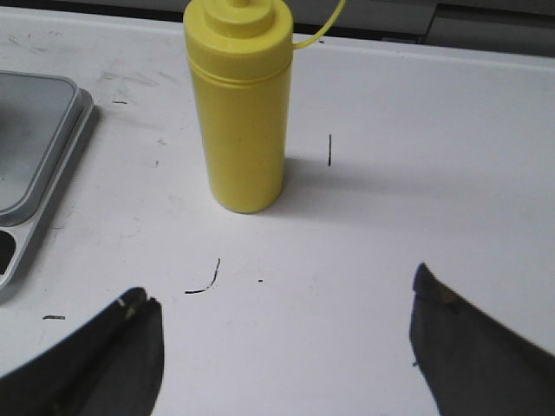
Operator: Does the hand's line of travel pass the bottle at a distance of 40 millimetres or less? Yes or no?
Robot: No.
Operator: What's the distance from my viewpoint to the bottle?
Robot: Approximately 221 millimetres.
